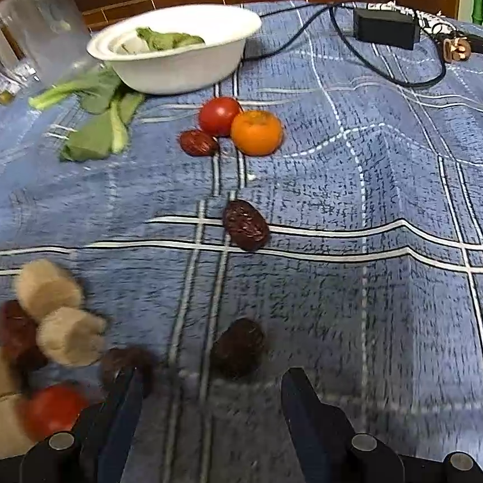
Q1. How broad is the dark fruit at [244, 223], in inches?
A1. 0.7 inches

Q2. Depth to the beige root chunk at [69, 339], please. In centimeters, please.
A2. 14.7 centimeters

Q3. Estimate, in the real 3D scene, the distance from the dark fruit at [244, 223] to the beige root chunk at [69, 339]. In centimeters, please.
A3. 10.0 centimeters

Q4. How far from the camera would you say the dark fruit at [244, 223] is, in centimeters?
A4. 16.9 centimeters

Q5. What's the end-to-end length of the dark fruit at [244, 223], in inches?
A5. 1.1 inches

